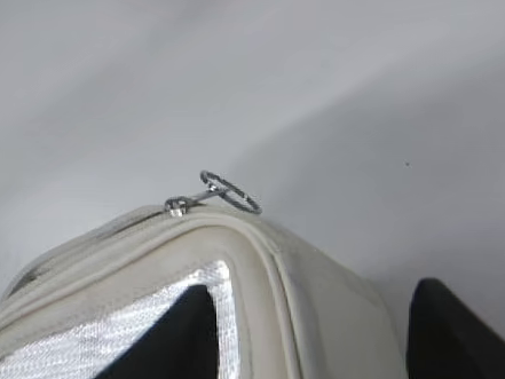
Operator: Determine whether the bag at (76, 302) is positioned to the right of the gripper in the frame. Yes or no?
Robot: no
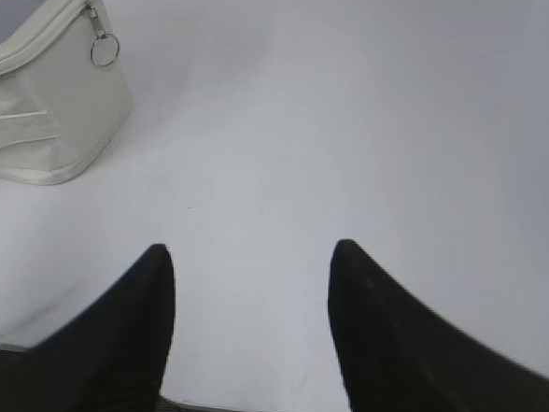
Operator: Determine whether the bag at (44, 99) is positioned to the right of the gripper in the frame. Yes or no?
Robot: no
